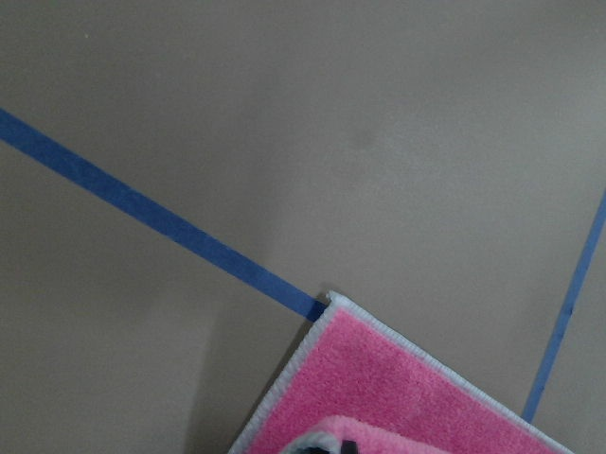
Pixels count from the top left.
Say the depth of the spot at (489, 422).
27.7 cm

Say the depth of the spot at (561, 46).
31.5 cm

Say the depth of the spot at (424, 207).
26.7 cm

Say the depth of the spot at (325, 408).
23.2 cm

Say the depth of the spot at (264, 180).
22.7 cm

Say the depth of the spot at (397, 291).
25.8 cm

